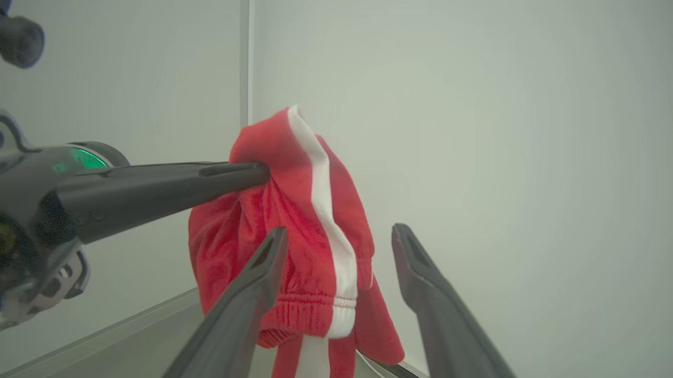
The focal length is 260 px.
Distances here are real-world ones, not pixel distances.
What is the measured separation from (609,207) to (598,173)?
0.182 ft

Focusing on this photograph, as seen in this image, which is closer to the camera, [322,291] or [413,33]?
[322,291]

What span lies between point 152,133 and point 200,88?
174 millimetres

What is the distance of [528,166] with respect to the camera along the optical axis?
438mm

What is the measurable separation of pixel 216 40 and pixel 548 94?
0.774 m

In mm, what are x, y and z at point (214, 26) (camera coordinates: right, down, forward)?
(-318, -486, 679)

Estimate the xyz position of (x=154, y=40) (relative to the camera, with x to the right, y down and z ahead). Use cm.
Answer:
(-41.6, -39.1, 58.5)

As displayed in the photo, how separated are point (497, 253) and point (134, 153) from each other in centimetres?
83.7

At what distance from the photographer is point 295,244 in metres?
0.116

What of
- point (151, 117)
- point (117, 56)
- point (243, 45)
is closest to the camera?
point (117, 56)

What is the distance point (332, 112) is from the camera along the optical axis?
665 millimetres

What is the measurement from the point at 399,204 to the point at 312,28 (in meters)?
0.496

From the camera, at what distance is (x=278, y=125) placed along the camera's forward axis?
117 mm

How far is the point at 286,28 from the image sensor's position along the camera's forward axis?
0.698m

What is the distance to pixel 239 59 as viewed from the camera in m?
0.753

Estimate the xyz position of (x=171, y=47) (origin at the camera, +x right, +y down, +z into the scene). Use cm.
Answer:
(-39.5, -39.2, 61.7)

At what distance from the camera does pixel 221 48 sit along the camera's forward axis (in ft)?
2.319

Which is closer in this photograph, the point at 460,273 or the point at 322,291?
the point at 322,291

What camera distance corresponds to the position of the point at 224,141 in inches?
31.37

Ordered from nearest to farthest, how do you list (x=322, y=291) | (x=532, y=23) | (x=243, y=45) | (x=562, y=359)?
1. (x=322, y=291)
2. (x=532, y=23)
3. (x=562, y=359)
4. (x=243, y=45)

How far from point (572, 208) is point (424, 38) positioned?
0.405 m

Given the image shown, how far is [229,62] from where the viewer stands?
73.6cm

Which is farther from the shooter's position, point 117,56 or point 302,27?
point 302,27
